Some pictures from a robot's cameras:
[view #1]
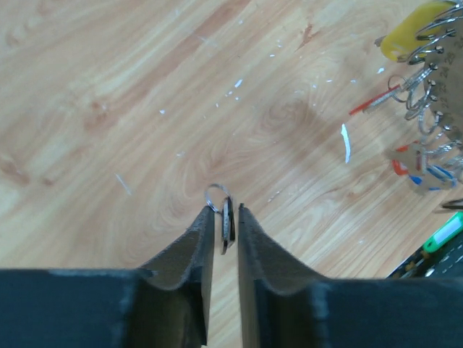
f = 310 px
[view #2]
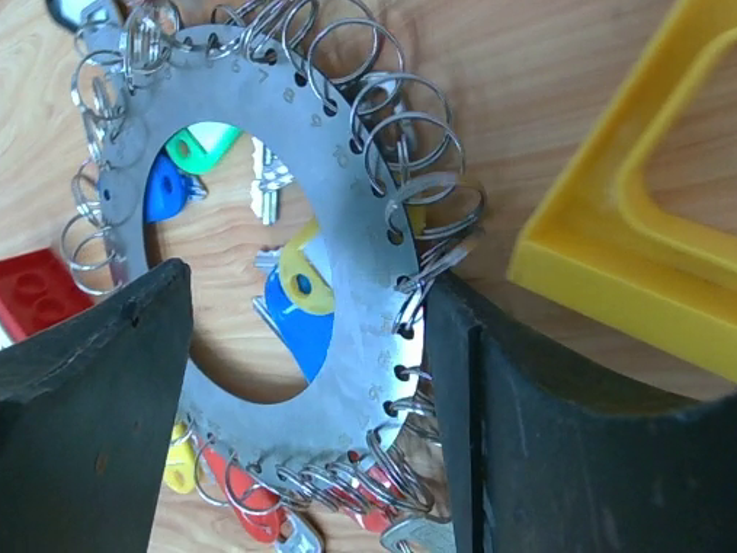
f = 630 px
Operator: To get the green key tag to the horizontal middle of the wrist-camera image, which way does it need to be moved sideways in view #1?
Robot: left
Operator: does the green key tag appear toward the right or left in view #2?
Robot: left
